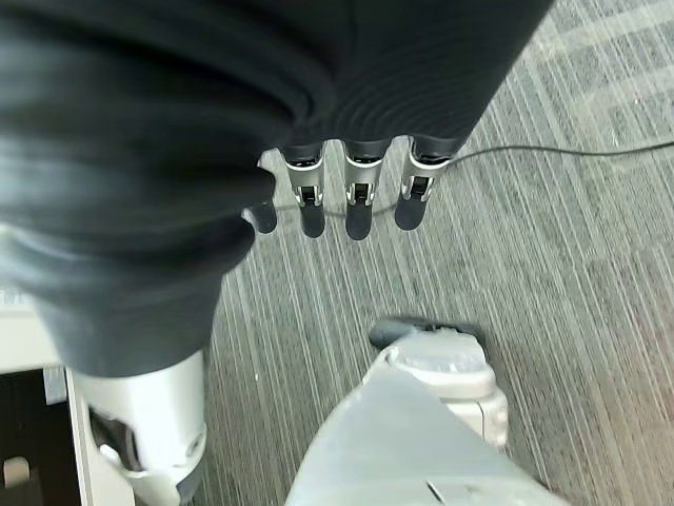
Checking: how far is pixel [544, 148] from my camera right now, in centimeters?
57.5
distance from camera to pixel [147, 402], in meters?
0.073
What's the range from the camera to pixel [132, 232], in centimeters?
5.6
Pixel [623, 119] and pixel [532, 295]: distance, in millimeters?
328
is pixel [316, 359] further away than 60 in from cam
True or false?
False
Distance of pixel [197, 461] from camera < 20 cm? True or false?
True
